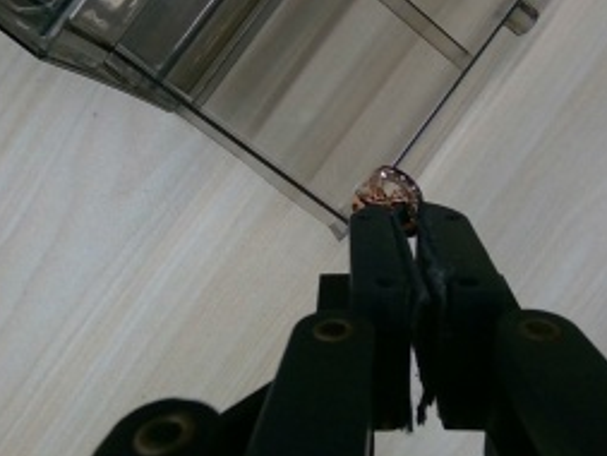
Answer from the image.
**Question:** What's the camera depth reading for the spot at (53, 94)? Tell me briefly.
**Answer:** The spot at (53, 94) sits 23.0 centimeters from the camera.

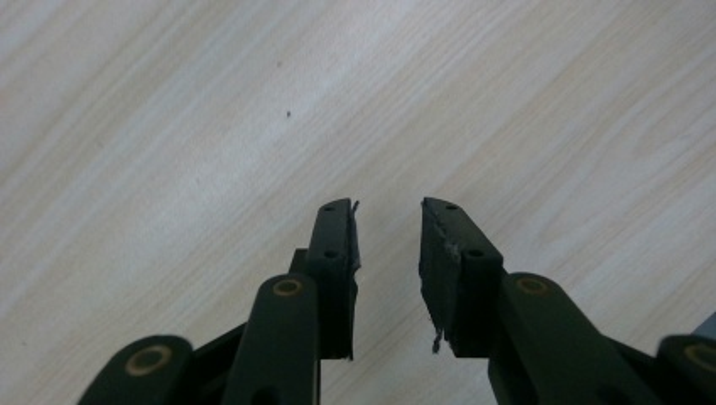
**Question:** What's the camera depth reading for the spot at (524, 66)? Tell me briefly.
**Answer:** The spot at (524, 66) sits 13.9 centimeters from the camera.

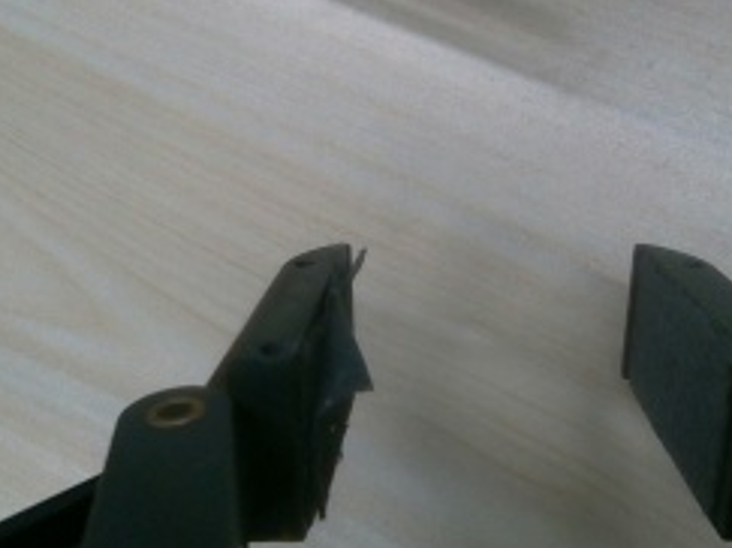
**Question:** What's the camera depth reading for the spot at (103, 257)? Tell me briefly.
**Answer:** The spot at (103, 257) sits 14.5 centimeters from the camera.

